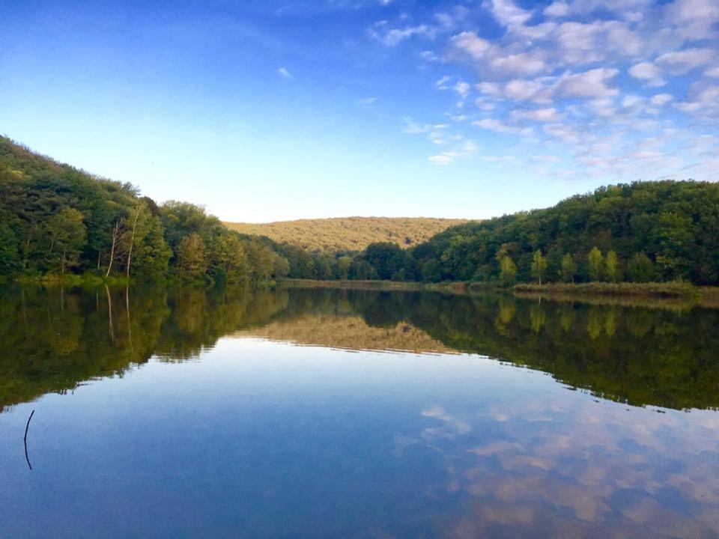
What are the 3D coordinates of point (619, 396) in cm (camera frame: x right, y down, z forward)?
(575, 280, 1105)

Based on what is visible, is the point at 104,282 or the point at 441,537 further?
the point at 104,282

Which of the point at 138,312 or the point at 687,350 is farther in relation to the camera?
the point at 138,312

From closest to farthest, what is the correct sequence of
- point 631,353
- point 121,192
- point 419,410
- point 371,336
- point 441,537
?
point 441,537 < point 419,410 < point 631,353 < point 371,336 < point 121,192

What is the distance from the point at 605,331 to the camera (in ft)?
75.8

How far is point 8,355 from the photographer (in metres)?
12.8

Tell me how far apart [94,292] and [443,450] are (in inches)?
1744

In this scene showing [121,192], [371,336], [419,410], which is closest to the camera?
[419,410]

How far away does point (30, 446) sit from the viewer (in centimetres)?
704

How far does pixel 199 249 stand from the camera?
7862 centimetres

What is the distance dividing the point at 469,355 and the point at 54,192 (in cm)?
6063

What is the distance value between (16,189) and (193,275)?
2776 cm

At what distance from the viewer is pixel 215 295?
166 ft

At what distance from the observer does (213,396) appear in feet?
33.3

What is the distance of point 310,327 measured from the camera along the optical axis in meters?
23.5

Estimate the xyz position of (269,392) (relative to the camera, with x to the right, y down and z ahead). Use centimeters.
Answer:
(-191, 262, 1065)

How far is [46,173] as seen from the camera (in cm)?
6144

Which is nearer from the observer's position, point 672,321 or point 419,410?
point 419,410

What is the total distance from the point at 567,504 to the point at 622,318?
92.8ft

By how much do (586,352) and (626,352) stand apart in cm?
135

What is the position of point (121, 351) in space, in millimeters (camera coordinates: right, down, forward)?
(-6936, 2392, 14586)

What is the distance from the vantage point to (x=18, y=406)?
29.1ft

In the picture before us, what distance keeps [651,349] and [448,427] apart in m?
12.4
